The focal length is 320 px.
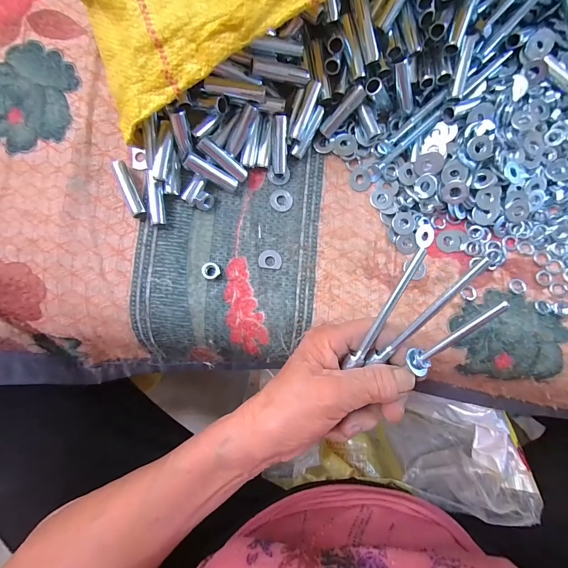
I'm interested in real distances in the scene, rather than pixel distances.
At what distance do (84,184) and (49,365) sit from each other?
0.502 ft

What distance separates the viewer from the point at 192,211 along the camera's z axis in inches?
9.98

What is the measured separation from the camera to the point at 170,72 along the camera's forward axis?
7.53 inches

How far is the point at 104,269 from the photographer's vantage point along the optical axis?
238 mm

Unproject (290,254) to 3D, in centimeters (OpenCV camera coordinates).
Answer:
(0.5, -2.4, 25.8)

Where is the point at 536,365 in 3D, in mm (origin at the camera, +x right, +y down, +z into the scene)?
(206, 67, 261)

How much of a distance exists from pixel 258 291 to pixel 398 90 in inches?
7.45

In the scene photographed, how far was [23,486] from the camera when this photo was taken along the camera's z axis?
0.280m

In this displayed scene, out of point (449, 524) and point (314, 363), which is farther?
point (449, 524)

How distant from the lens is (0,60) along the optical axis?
0.251 meters

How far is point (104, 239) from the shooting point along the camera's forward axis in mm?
239

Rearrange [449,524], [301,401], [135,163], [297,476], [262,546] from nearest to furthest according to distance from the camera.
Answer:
[301,401] → [262,546] → [135,163] → [449,524] → [297,476]

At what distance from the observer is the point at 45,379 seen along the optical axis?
0.856ft

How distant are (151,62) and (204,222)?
10.6 cm

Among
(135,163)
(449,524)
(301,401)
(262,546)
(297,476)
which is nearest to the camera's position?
(301,401)

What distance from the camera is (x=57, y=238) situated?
0.233m

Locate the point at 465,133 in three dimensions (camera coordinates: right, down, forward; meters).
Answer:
(0.144, -0.120, 0.255)

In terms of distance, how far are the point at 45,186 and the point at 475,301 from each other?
35.0cm

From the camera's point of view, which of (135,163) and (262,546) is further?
(135,163)

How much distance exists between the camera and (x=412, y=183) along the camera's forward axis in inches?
10.60

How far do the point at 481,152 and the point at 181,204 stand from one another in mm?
240

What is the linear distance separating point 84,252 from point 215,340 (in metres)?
0.117

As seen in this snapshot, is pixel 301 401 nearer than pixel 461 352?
Yes
